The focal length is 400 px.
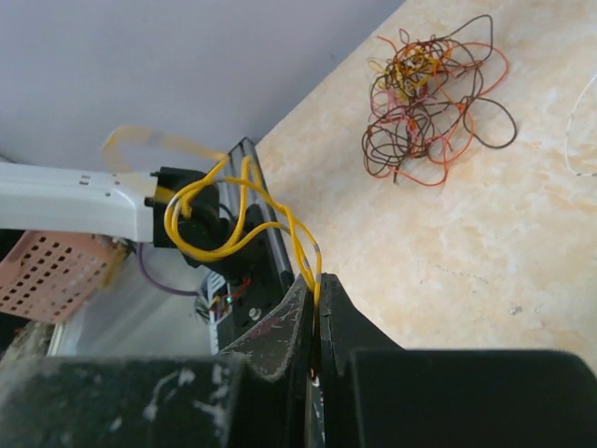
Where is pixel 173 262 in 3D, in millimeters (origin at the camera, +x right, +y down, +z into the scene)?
(-202, 63, 677)

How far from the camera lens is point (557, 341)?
245mm

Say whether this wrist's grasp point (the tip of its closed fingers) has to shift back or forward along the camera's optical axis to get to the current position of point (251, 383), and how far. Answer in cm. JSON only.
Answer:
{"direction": "back", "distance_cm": 11.0}

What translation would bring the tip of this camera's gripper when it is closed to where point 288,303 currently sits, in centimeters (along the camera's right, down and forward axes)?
(-1.1, 0.0, -3.9)

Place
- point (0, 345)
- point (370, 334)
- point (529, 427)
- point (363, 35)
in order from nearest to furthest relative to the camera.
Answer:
1. point (529, 427)
2. point (370, 334)
3. point (363, 35)
4. point (0, 345)

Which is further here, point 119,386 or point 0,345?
point 0,345

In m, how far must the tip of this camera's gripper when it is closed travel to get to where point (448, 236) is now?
0.233

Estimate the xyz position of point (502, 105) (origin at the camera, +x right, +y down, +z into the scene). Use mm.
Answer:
(199, -116, 378)

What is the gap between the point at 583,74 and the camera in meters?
0.332

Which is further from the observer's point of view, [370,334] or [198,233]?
[198,233]

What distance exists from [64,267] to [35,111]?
29.1 centimetres

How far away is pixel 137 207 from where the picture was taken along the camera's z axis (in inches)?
16.20

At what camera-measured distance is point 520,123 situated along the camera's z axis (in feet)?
1.157

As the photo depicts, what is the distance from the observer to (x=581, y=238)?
266mm

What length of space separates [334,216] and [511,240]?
8.20 inches

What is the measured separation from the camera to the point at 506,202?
32.1 cm

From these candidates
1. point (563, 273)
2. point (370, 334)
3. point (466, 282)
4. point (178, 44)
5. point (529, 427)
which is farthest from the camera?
point (178, 44)

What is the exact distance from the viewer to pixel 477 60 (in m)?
0.436

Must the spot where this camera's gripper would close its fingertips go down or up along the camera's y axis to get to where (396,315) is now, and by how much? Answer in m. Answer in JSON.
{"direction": "down", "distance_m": 0.057}

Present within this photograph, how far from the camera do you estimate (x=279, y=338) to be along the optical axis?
8.5 cm

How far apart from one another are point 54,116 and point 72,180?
0.326 m

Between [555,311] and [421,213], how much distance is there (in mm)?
153

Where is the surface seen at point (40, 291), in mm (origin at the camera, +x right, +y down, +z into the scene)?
(-491, 130, 806)

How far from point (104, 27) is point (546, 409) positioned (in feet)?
2.369

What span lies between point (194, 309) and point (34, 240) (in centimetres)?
37.7

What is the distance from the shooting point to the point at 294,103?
0.736m

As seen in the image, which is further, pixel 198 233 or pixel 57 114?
pixel 57 114
